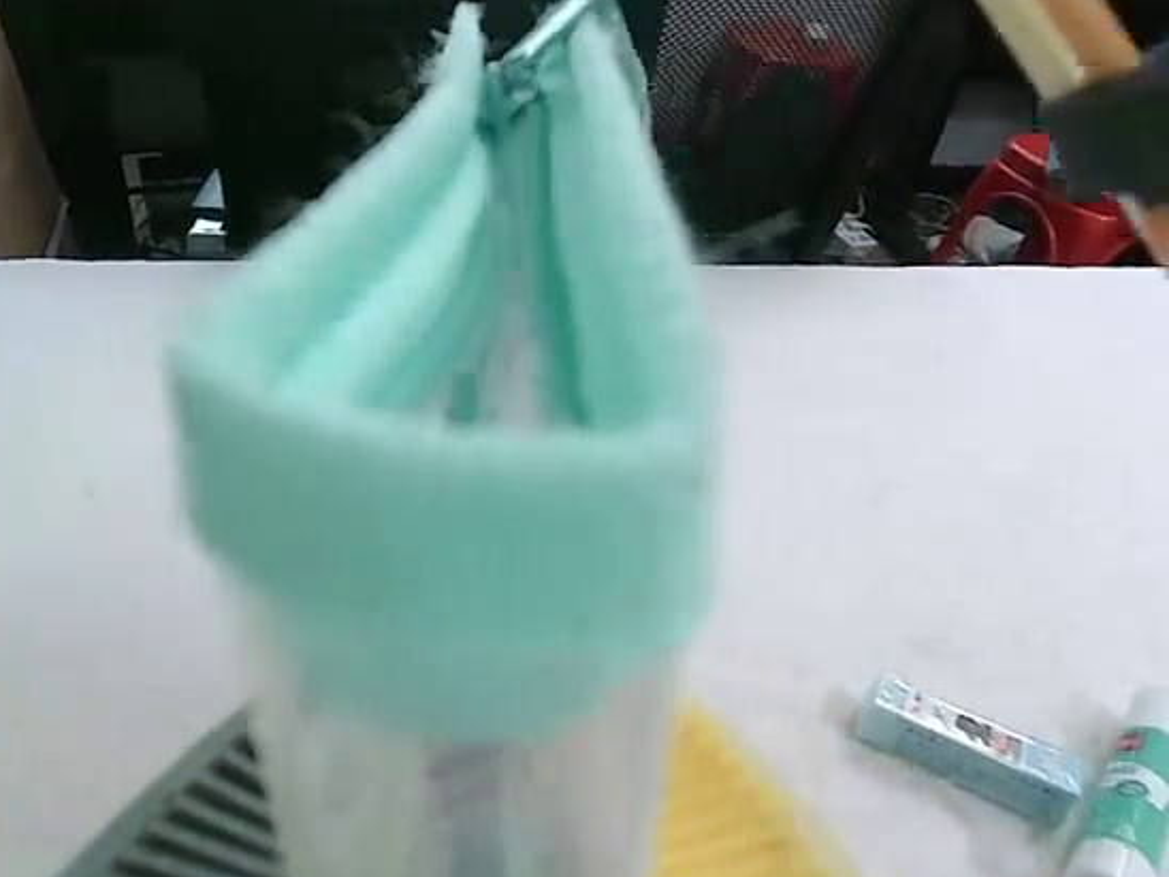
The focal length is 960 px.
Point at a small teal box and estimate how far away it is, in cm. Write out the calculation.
Pixel: (967, 741)
Edge pixels: (953, 783), (984, 717)
Span in pixels = √((984 - 953)² + (783 - 717)²) = 73 px
Actual span ≈ 2.1 cm
Distance from the camera = focal length · actual span / span in pixels = 960 · 2.1 / 73 = 27.6 cm
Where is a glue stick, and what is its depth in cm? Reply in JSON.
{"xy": [1116, 809], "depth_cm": 25.5}
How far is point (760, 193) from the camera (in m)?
0.658
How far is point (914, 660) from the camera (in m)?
0.309
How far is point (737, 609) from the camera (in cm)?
32.0
